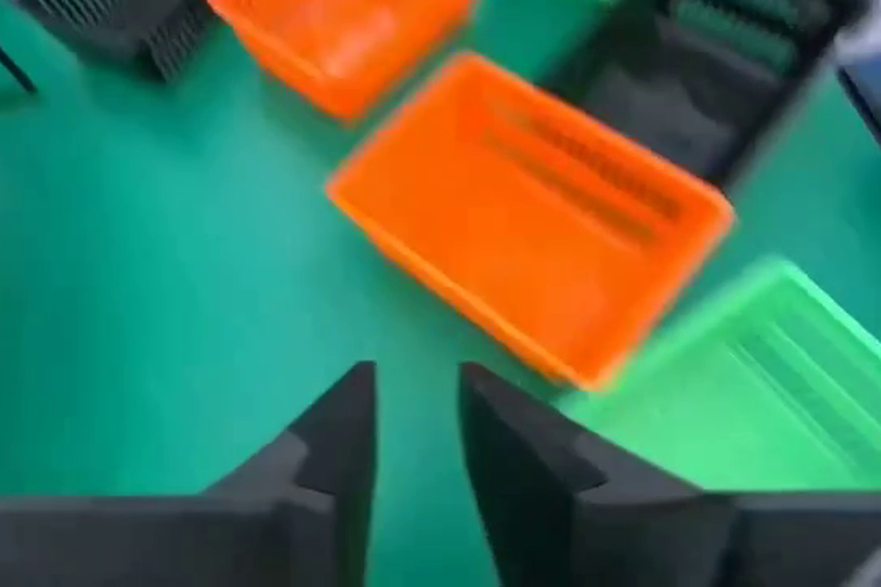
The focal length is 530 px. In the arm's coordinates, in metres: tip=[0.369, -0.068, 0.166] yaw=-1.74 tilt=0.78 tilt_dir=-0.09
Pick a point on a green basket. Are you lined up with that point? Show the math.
Green basket: pixel (746, 401)
Spot straight below the gripper: (414, 476)
Gap right in the picture ≈ 0.163 m
Gap up in the picture ≈ 0.032 m
Picture right, in the arm's axes = (cos(yaw), sin(yaw)) = (cos(-1.74), sin(-1.74)) = (-0.168, -0.986)
Picture up, in the arm's axes = (-sin(yaw), cos(yaw)) = (0.986, -0.168)
Move = gap right × picture right + gap up × picture up = 0.163 × (-0.168, -0.986) + 0.032 × (0.986, -0.168) = (0.004, -0.166) m
New position = tip + move = (0.369, -0.068) + (0.004, -0.166) = (0.373, -0.234) m
Length of the move = √(0.004² + (-0.166)²) = 0.166 m
Lined up (within 0.02 m)? 0.166 ≥ 0.02, so no
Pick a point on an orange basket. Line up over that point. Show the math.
Orange basket: pixel (557, 230)
Spot straight below the gripper: (414, 476)
Gap right in the picture ≈ 0.085 m
Gap up in the picture ≈ 0.131 m
Picture right, in the arm's axes = (cos(yaw), sin(yaw)) = (cos(-1.74), sin(-1.74)) = (-0.168, -0.986)
Picture up, in the arm's axes = (-sin(yaw), cos(yaw)) = (0.986, -0.168)
Move = gap right × picture right + gap up × picture up = 0.085 × (-0.168, -0.986) + 0.131 × (0.986, -0.168) = (0.115, -0.106) m
New position = tip + move = (0.369, -0.068) + (0.115, -0.106) = (0.484, -0.174) m
Length of the move = √(0.115² + (-0.106)²) = 0.156 m
Lined up before moving (within 0.02 m)? 0.156 ≥ 0.02, so no
